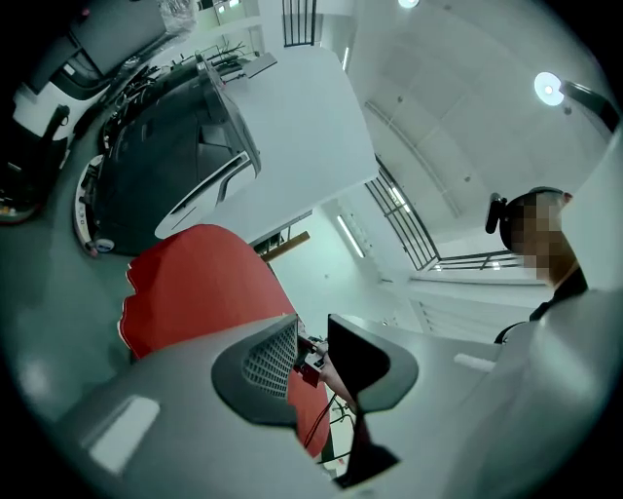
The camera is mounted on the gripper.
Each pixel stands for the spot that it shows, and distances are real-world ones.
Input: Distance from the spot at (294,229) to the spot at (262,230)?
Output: approximately 2815 millimeters
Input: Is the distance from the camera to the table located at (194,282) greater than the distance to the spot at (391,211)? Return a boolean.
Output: false
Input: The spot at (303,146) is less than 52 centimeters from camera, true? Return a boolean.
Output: false
